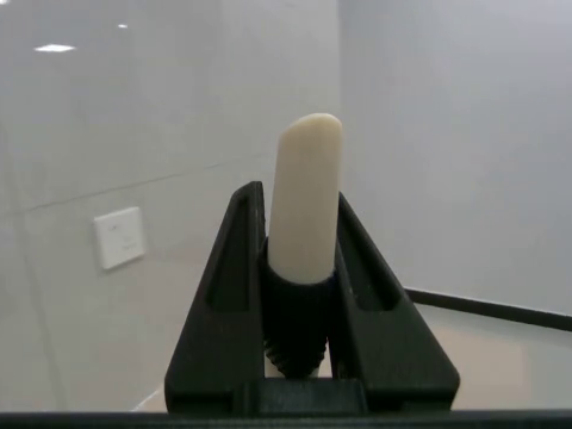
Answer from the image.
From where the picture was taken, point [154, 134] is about 63.2 cm away.
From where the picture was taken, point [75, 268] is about 52.0 cm away.
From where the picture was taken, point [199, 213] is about 74.7 cm away.
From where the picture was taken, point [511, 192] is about 128.7 cm away.
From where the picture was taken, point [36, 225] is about 46.9 cm away.
